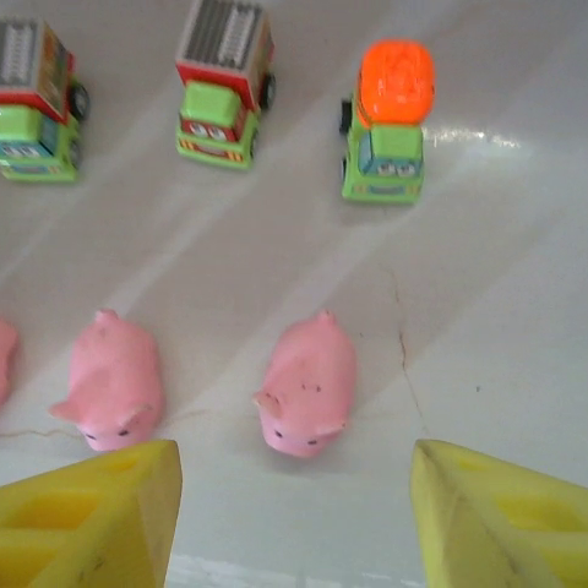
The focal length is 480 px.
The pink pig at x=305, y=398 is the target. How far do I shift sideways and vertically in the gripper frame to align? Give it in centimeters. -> Right: 0.3 centimeters / down: 2.7 centimeters
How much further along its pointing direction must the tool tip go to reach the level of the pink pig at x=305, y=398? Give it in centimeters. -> Roughly 5.3 centimeters
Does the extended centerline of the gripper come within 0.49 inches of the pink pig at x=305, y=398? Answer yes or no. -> No
